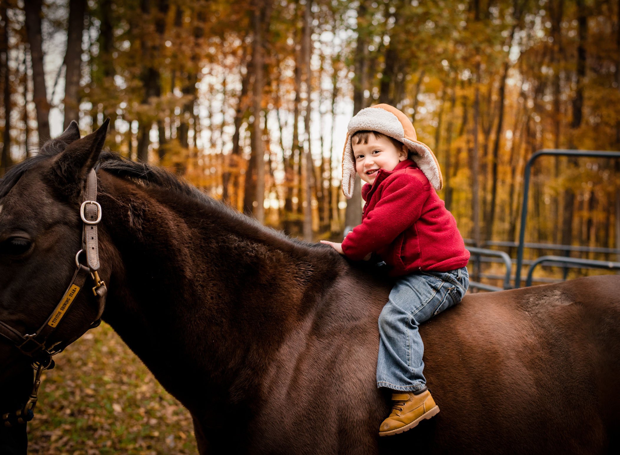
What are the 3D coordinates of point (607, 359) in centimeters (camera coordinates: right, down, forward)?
(144, 64, 191)

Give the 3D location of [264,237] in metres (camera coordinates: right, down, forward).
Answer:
(-0.24, 0.05, 2.04)

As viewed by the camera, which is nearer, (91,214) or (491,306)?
(91,214)

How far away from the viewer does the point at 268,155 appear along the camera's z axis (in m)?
21.8

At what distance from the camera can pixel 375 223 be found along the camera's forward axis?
193cm

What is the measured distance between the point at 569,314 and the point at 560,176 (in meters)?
15.4

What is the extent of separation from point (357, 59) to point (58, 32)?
31.5ft

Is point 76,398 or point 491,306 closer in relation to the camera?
point 491,306

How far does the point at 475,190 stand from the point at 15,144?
72.7 ft

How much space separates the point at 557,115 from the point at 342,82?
34.6 feet

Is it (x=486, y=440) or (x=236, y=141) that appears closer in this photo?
(x=486, y=440)

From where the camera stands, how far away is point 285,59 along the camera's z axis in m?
16.6

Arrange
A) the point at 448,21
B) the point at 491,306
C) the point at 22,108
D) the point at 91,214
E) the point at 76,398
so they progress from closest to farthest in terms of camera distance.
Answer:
the point at 91,214
the point at 491,306
the point at 76,398
the point at 448,21
the point at 22,108

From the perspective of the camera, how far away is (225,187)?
16328 mm

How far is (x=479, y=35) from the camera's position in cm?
1279

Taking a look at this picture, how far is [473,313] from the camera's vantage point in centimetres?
205

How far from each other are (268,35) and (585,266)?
12.2m

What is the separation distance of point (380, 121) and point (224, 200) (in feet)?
3.14

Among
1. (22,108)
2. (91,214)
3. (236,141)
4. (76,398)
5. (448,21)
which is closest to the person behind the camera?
(91,214)

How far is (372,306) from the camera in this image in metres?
1.98

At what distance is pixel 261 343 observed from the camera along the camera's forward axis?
6.00 ft

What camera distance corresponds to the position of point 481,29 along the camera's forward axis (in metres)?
12.8

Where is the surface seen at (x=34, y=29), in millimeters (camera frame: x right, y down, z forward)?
(-6410, -4600, 9125)
